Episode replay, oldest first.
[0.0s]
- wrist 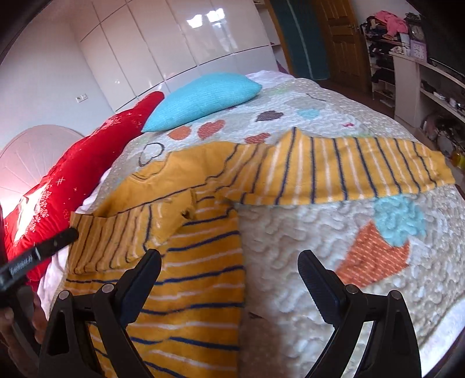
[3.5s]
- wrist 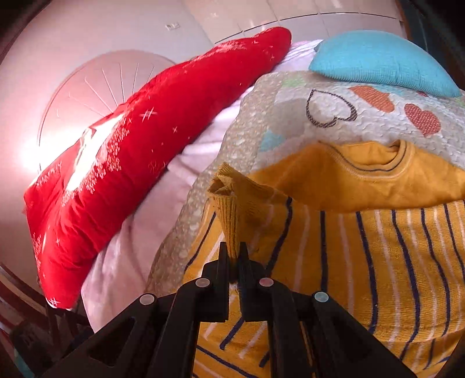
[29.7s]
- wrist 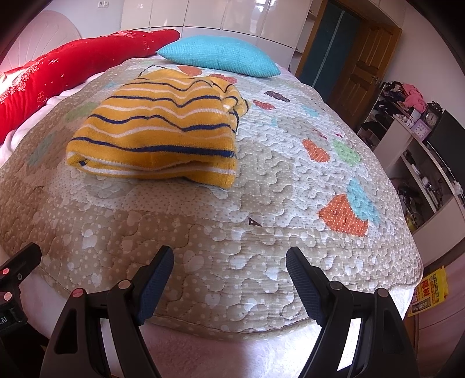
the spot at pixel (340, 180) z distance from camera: 0.248 m
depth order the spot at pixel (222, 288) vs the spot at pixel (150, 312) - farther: the spot at pixel (222, 288)
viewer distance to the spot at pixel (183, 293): 0.120 m
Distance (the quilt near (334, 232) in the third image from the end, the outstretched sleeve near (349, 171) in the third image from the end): 0.100 m
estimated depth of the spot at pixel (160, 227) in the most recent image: 0.145 m
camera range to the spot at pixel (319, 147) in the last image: 0.294 m
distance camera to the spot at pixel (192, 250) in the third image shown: 0.141 m
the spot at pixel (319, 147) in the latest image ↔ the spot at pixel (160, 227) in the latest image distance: 0.299 m
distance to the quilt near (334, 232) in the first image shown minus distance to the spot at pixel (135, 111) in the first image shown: -0.674 m
